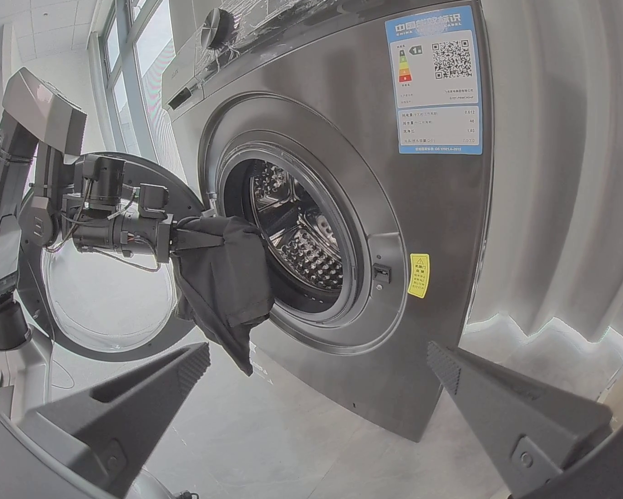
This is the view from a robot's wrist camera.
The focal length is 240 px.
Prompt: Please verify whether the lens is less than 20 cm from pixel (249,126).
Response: Nope

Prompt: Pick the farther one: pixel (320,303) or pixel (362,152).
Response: Pixel (320,303)

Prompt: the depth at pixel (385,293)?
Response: 27.6 cm

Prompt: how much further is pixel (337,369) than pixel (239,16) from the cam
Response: 25.0 cm

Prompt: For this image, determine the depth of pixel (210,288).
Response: 33.7 cm

